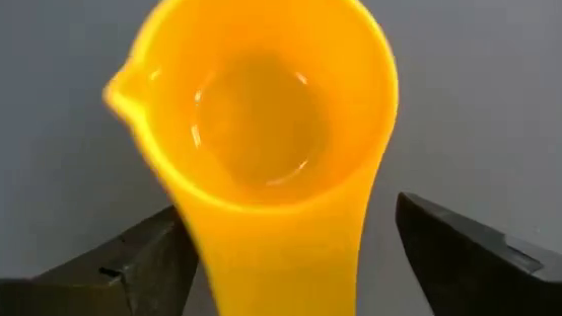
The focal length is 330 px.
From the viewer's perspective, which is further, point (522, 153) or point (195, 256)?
point (522, 153)

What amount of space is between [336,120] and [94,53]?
0.311 ft

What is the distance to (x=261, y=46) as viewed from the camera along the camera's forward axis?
104mm

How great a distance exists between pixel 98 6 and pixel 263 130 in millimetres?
83

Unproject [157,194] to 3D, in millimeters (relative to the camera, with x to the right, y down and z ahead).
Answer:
(-44, 13, 117)

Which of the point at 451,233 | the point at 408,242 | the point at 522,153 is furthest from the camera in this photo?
the point at 522,153

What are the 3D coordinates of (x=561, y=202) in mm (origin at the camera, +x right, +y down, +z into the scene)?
(108, 17, 126)

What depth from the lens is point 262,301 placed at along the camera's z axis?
0.083m

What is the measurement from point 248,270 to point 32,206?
3.44 inches

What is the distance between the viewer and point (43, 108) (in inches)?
4.79

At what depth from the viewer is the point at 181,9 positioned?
84 millimetres

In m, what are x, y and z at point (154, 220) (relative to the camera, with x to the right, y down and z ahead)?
(-0.032, 0.016, 0.084)

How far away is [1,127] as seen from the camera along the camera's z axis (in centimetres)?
12.1

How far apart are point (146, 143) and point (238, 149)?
39mm

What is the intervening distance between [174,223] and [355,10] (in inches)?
2.84

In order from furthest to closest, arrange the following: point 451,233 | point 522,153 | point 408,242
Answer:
1. point 522,153
2. point 408,242
3. point 451,233

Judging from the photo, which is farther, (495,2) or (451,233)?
(495,2)

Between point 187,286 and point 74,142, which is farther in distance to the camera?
point 74,142

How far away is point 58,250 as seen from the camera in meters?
0.114

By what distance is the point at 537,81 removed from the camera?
0.133 m

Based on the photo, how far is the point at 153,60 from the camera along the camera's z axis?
8.4cm

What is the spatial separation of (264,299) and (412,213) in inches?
1.93

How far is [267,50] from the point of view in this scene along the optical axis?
0.347 feet
